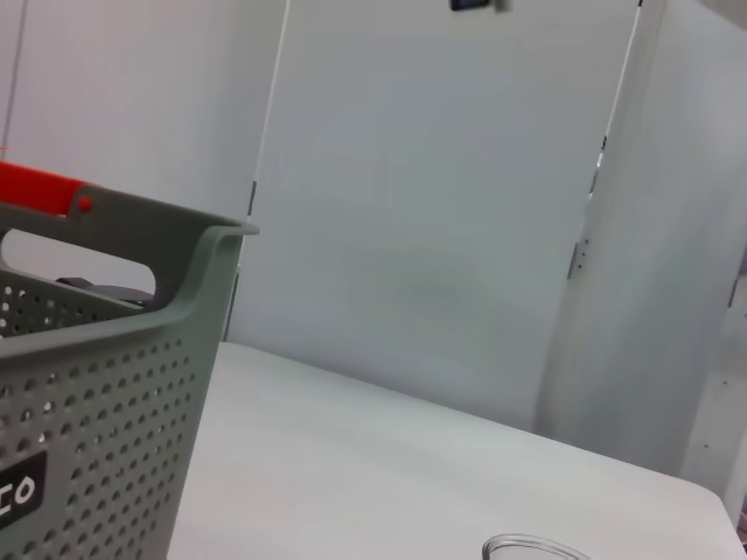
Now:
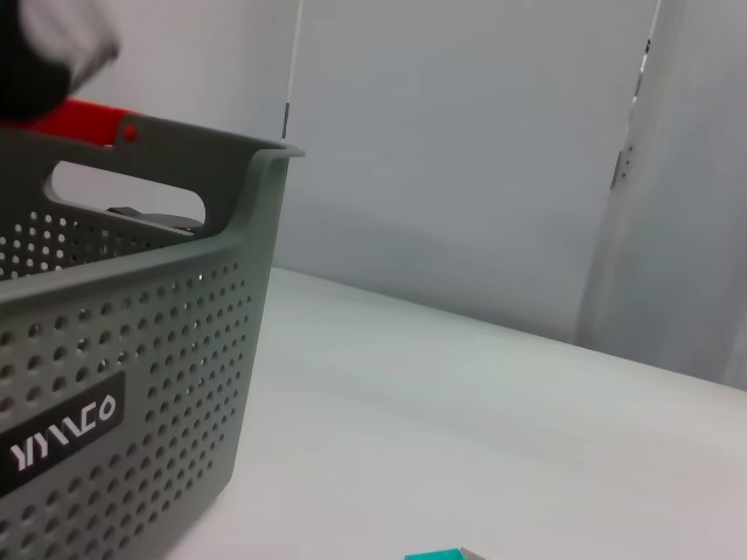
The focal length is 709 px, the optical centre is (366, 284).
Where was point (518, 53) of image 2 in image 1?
[480, 145]
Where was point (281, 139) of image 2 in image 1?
[245, 216]
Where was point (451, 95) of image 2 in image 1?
[414, 181]
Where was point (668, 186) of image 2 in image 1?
[622, 278]
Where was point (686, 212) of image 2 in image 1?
[641, 305]
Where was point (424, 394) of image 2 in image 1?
[375, 482]
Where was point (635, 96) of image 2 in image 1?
[591, 191]
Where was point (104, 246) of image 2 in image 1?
[48, 317]
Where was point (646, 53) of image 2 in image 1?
[602, 150]
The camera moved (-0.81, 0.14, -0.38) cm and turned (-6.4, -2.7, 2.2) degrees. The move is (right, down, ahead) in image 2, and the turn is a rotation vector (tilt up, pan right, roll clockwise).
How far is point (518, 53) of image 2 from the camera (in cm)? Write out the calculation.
In image 1: (480, 145)
Lens distortion: small
Without the rotation = (480, 145) rotated by (6.4, 2.7, -2.2) degrees = (511, 54)
Shift in x = 511 - 518 = -7 px, too small to triangulate
Depth by eye ≈ 78.4 cm
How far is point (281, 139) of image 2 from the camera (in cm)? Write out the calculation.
In image 1: (245, 216)
Lens distortion: small
Without the rotation = (245, 216) rotated by (6.4, 2.7, -2.2) degrees = (273, 140)
Shift in x = 273 - 281 = -8 px, too small to triangulate
Depth by eye ≈ 88.1 cm
